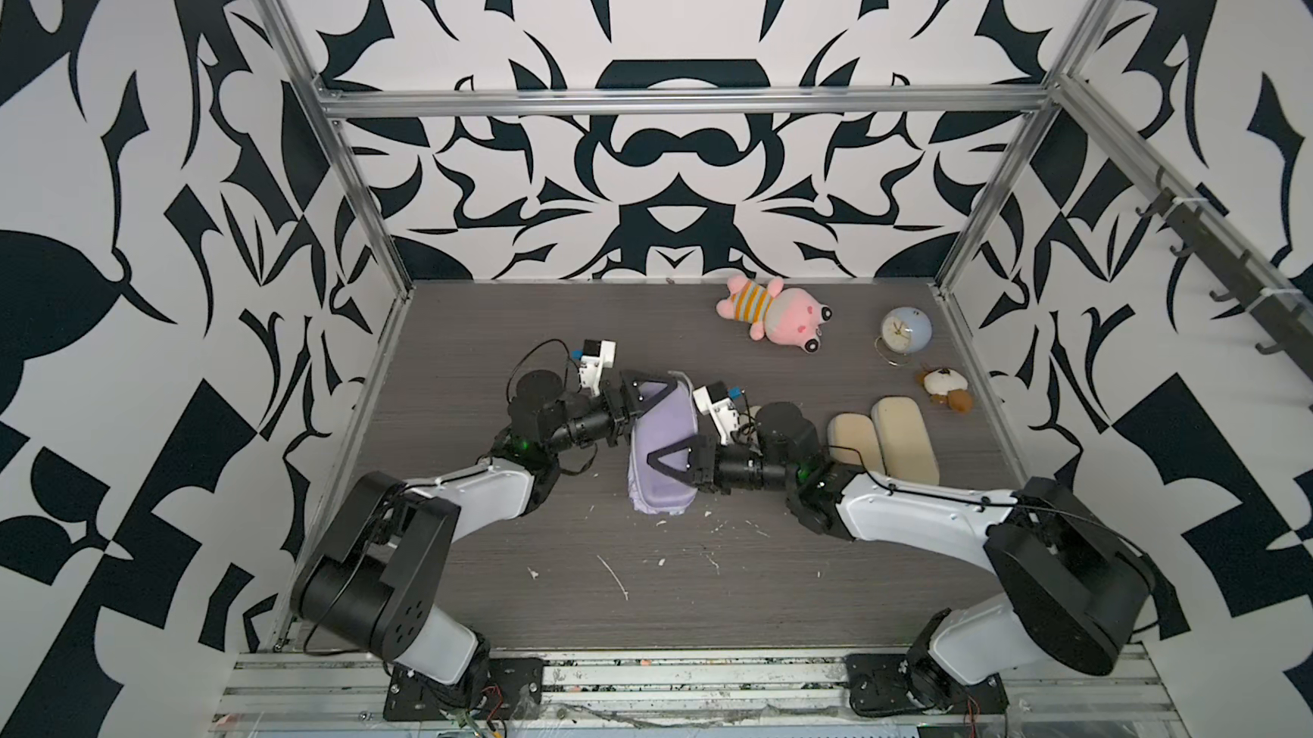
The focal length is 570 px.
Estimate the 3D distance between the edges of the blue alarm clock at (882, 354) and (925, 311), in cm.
10.9
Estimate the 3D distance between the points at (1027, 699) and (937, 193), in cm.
84.1
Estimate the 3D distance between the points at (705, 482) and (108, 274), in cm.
68.5
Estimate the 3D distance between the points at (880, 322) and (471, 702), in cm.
90.0
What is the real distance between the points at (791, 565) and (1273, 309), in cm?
63.0
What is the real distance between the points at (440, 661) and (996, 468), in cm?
89.0
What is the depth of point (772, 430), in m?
0.663
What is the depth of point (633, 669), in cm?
78.3
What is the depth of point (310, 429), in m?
0.955
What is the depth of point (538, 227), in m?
1.163
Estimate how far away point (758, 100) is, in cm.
95.5
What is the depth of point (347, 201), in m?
1.072
